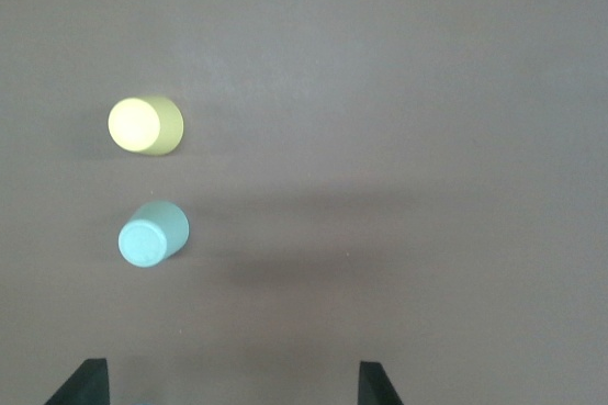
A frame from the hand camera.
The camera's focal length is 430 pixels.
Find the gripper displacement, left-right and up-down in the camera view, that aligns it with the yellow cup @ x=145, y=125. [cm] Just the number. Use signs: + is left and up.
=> [11.7, 12.3]
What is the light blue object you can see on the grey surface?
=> It looks like a small plastic cup turned upside down.
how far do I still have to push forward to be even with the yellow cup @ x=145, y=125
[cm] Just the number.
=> 31.2
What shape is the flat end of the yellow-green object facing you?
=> Round, like a circle
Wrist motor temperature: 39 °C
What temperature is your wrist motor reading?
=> 39 °C
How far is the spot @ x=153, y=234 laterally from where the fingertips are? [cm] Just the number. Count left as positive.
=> 11.4
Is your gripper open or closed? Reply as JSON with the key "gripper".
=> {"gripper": "open"}
